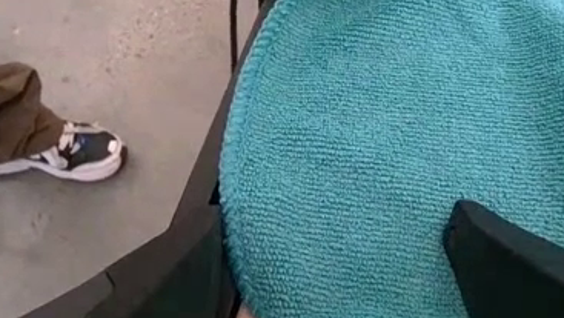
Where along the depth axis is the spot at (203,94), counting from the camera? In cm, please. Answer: 101.5 centimetres
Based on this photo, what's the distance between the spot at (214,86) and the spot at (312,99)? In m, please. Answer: 0.919 metres
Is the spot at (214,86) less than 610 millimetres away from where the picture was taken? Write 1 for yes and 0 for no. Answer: 0
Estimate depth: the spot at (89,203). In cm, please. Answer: 95.1 centimetres
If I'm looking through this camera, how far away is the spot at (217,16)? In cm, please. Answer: 108.2 centimetres
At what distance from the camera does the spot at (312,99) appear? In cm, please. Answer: 12.2 centimetres
